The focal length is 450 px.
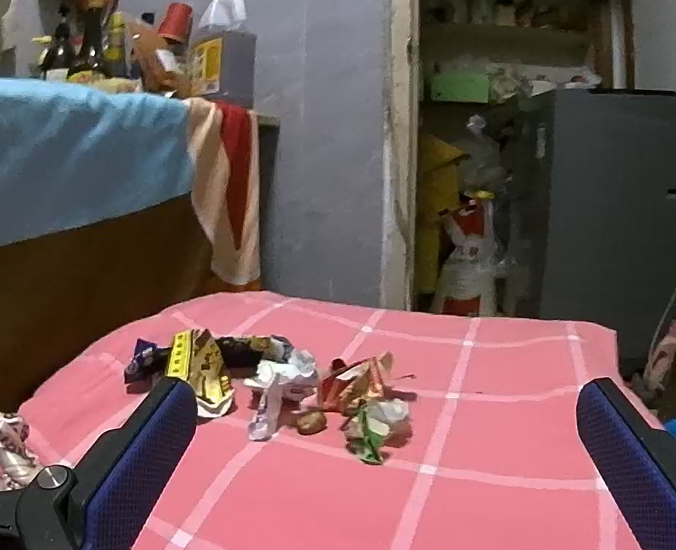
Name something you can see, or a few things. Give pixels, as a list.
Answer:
- shiny wrapper (6, 441)

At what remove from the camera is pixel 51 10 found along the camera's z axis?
0.740 m

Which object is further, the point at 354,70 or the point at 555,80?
the point at 555,80

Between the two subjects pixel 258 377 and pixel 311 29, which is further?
pixel 311 29

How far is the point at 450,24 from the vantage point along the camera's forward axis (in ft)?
5.904

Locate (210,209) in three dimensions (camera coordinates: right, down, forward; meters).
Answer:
(-0.180, -0.089, 0.612)

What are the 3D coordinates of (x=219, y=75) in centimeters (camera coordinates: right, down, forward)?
(-19.5, -31.3, 65.6)

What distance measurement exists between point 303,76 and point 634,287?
1.021 meters

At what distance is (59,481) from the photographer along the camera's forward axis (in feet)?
0.221

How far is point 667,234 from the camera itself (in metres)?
1.010

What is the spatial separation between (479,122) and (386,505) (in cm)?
167.7

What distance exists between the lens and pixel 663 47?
3.749 ft

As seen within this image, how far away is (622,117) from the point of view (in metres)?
0.963

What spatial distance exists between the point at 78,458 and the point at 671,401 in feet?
3.821

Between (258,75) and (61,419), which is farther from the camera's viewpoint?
(258,75)

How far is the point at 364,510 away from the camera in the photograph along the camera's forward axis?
0.731 ft

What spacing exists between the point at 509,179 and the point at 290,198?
107.3cm

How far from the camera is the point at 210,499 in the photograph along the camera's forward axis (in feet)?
0.750
